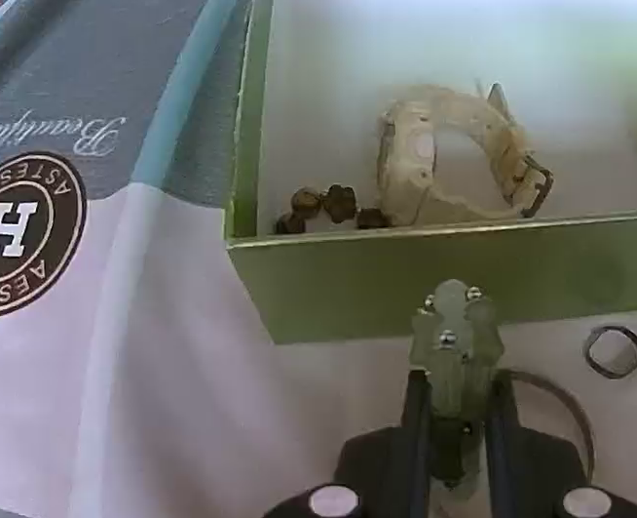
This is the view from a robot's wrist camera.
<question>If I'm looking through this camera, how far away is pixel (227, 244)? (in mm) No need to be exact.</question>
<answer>148 mm</answer>
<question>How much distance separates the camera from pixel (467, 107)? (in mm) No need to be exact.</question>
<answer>232 mm</answer>
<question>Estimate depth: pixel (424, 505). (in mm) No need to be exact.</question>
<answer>83 mm</answer>
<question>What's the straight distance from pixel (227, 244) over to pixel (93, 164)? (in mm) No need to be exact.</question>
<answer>142 mm</answer>
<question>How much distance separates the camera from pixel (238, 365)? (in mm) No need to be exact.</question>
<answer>208 mm</answer>
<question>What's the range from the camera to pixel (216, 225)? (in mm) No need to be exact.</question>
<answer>235 mm</answer>
